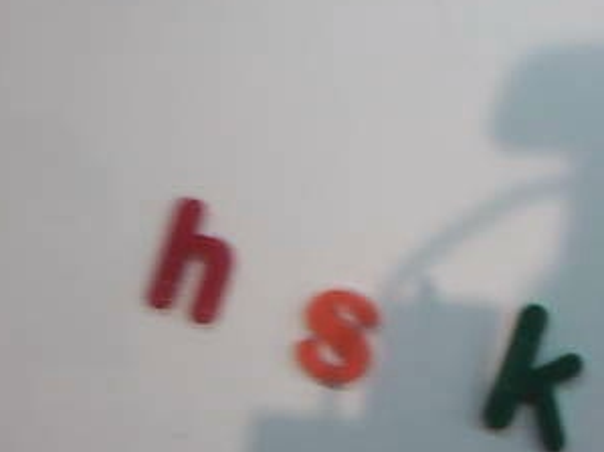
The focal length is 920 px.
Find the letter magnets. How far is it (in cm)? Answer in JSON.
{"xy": [336, 337], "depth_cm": 24.1}
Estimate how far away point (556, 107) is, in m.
0.235
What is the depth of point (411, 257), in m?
0.240
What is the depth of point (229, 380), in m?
0.249
